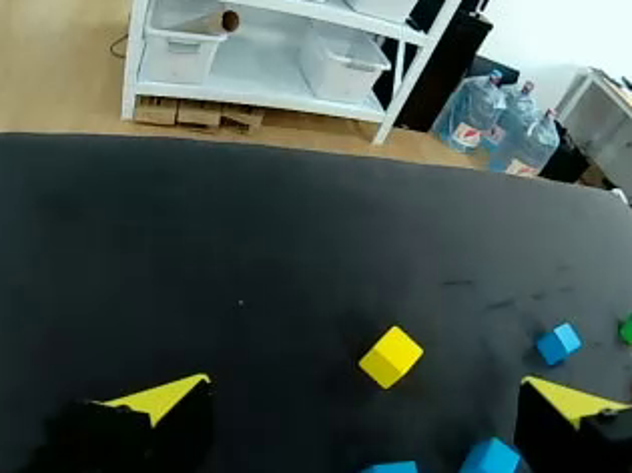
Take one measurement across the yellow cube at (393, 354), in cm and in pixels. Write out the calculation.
Real size ≈ 4.1 cm
Edge pixels: (371, 377), (409, 339)
Apparent size = sqrt((409 - 371)^2 + (377 - 339)^2) = 54 px
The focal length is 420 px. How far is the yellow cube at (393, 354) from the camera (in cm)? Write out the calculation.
Depth = focal length * real size / apparent size = 420 * 4.1 / 54 = 31.9 cm
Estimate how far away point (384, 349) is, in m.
0.293
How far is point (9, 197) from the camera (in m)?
0.260
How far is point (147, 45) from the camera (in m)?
1.225
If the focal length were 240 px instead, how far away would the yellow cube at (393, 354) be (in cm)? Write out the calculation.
Depth = focal length * real size / apparent size = 240 * 4.1 / 54 = 18.2 cm
